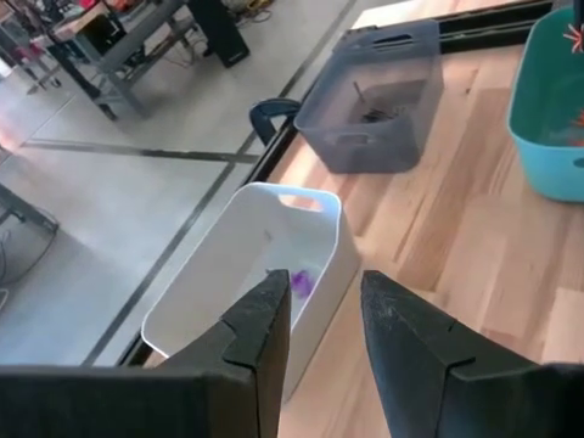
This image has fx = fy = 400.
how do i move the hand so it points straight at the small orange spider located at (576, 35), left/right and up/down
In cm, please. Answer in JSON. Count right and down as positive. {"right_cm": 23.4, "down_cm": -9.2}
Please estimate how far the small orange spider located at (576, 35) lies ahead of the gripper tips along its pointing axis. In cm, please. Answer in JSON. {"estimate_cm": 27.7}
